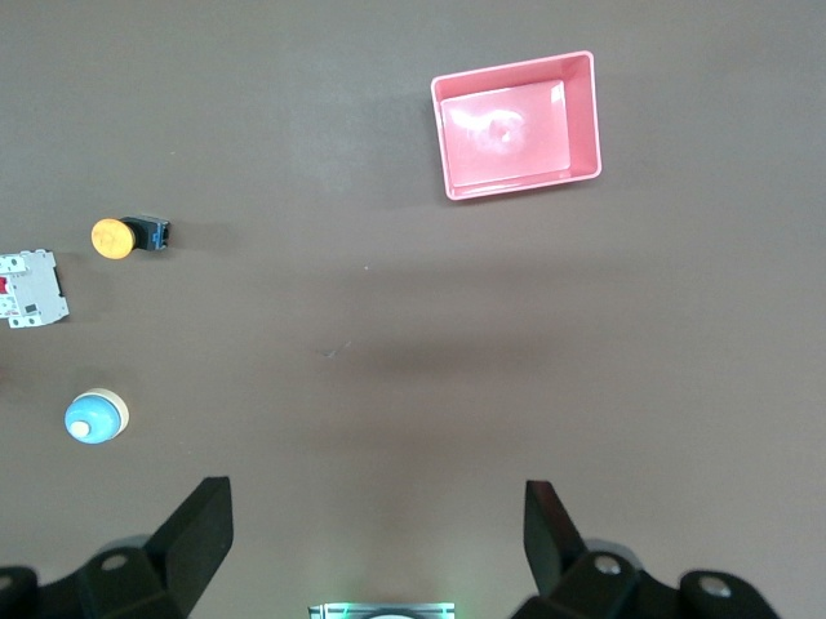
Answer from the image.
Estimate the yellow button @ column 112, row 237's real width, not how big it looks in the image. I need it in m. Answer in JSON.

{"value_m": 0.041}

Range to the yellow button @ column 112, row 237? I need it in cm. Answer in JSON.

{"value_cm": 47.6}

